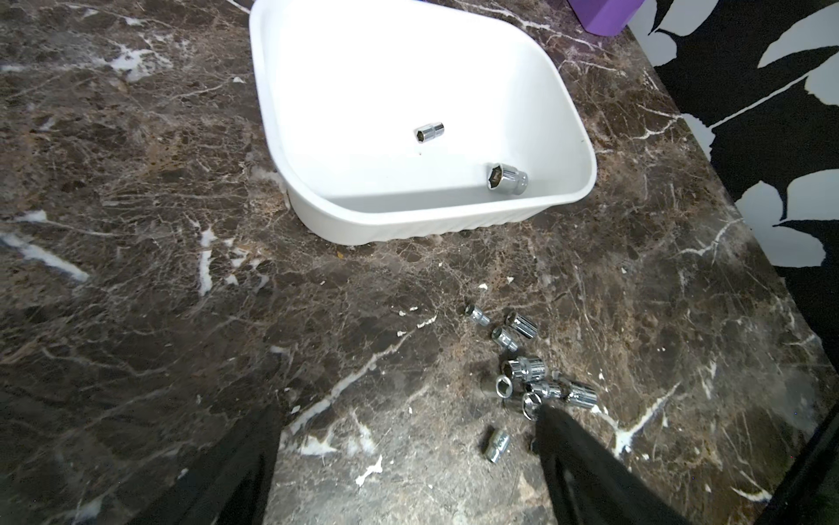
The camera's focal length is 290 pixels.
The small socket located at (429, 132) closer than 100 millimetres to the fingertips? No.
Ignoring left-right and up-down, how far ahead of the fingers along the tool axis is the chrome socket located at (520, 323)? Roughly 123 millimetres.
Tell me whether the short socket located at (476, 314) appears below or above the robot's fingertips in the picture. Above.
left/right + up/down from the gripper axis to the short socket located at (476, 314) 48 millimetres right, 48 millimetres down.
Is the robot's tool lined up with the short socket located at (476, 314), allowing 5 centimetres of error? No.
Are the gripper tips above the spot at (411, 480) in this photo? Yes.
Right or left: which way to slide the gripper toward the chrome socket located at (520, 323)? Right.
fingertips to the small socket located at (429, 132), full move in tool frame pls 15 millimetres right, 62 millimetres up, 211 millimetres forward.
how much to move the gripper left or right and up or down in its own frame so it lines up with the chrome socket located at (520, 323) 85 millimetres right, 62 millimetres down.
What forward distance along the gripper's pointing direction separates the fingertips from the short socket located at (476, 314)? Roughly 116 millimetres.
